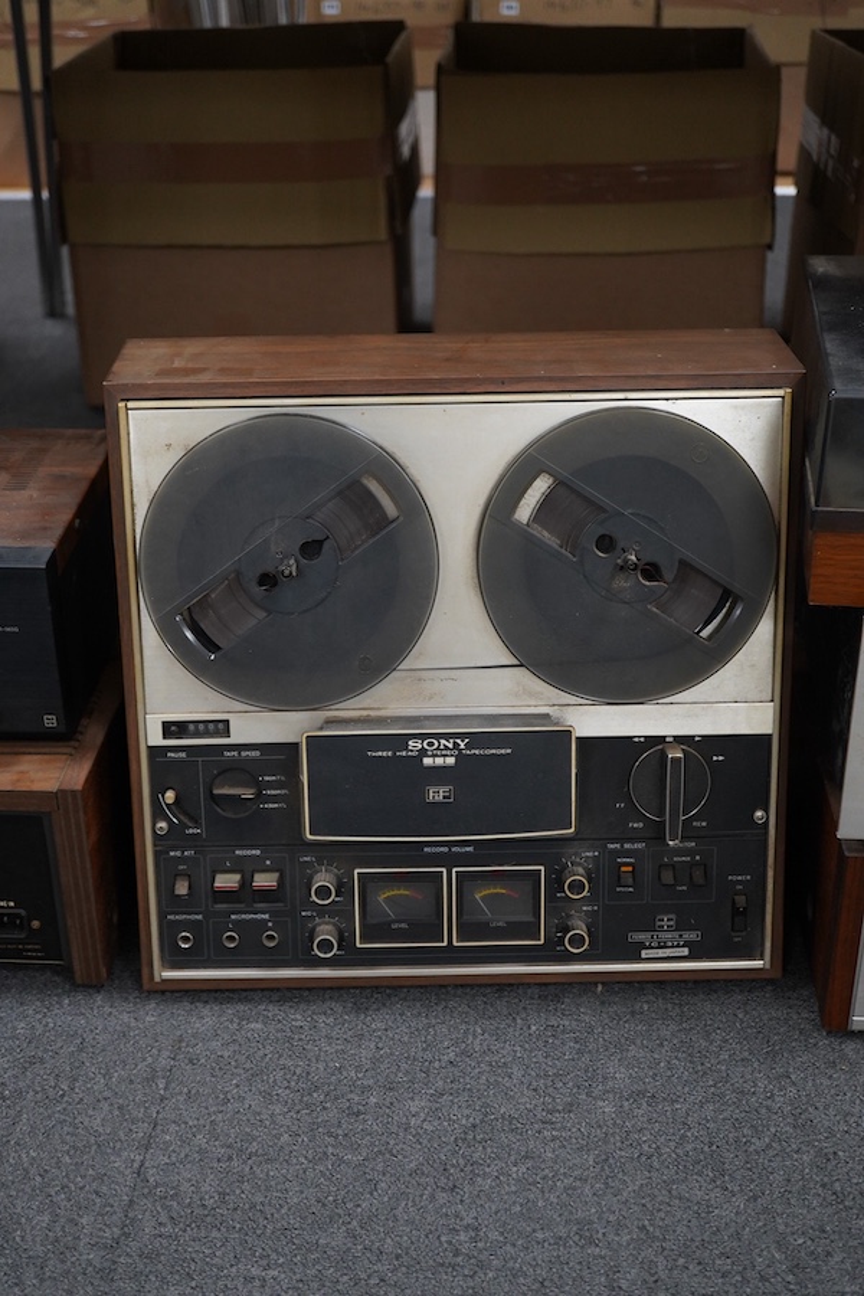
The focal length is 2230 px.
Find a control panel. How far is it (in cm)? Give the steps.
Location: (470, 890)
Endpoints: (154, 882), (768, 860)
Apparent span = √((768 − 154)² + (882 − 860)²) = 614 px
True span ≈ 38.7 cm
Depth = focal length × true span ÷ apparent span = 2230 × 38.7 ÷ 614 = 140.6 cm
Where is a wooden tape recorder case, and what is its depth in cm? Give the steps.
Location: (457, 653)
Endpoints: (123, 630), (779, 681)
Apparent span = √((779 − 123)² + (681 − 630)²) = 658 px
True span ≈ 39.9 cm
Depth = focal length × true span ÷ apparent span = 2230 × 39.9 ÷ 658 = 135.2 cm
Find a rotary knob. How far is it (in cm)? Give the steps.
Location: (670, 786)
Endpoints: (670, 740), (670, 844)
Apparent span = 844 − 740 = 104 px
True span ≈ 6.4 cm
Depth = focal length × true span ÷ apparent span = 2230 × 6.4 ÷ 104 = 137.2 cm
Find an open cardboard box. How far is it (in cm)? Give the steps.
Location: (236, 185)
Endpoints: (66, 231), (415, 133)
Apparent span = √((415 − 66)² + (231 − 133)²) = 362 px
True span ≈ 30.2 cm
Depth = focal length × true span ÷ apparent span = 2230 × 30.2 ÷ 362 = 186.0 cm
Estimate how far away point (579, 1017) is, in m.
1.414
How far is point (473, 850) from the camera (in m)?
1.399
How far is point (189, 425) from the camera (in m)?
1.312
